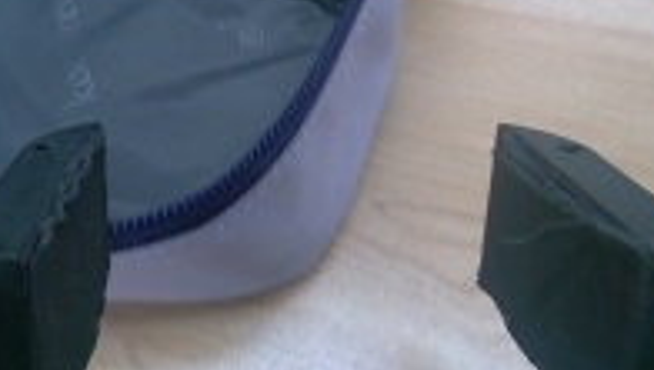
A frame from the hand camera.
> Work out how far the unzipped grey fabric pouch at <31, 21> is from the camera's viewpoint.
about 18.4 cm
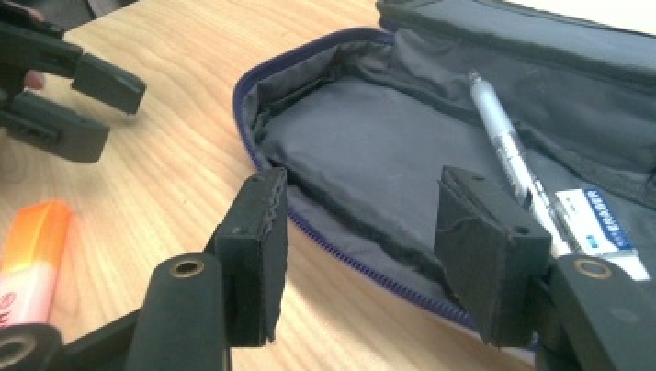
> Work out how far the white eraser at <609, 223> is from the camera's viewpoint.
about 15.7 cm
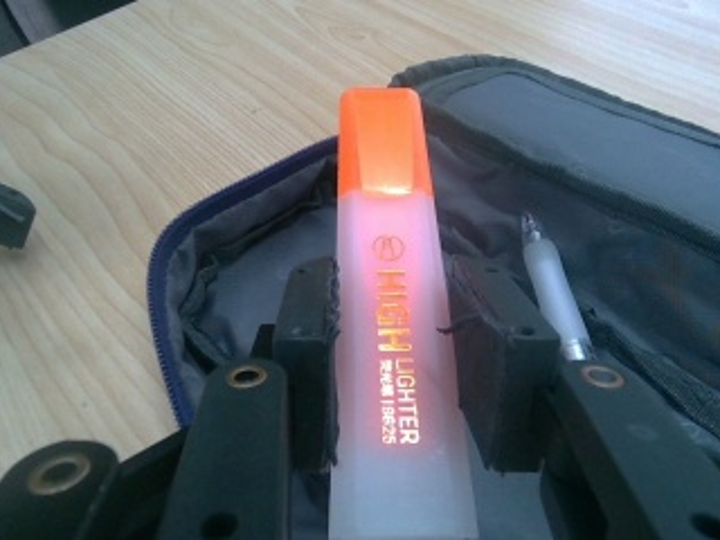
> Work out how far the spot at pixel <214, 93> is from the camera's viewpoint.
about 28.1 cm
